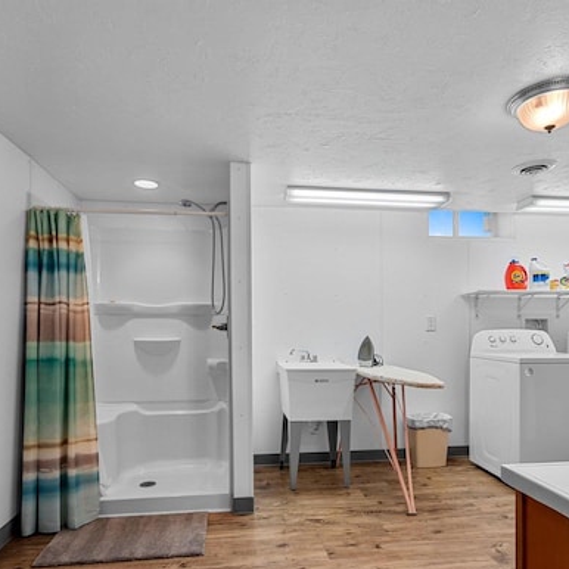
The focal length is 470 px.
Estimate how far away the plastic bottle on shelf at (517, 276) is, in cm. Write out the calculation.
Edges: (515, 259), (515, 290)
True size ≈ 26.0 cm
Size in the image = 290 - 259 = 31 px
Distance from the camera = focal length * true size / size in the image = 470 * 26.0 / 31 = 394.2 cm
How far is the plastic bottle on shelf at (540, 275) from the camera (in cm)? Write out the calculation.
Edges: (537, 256), (538, 289)
True size ≈ 27.2 cm
Size in the image = sqrt((538 - 537)^2 + (289 - 256)^2) = 33 px
Distance from the camera = focal length * true size / size in the image = 470 * 27.2 / 33 = 387.4 cm
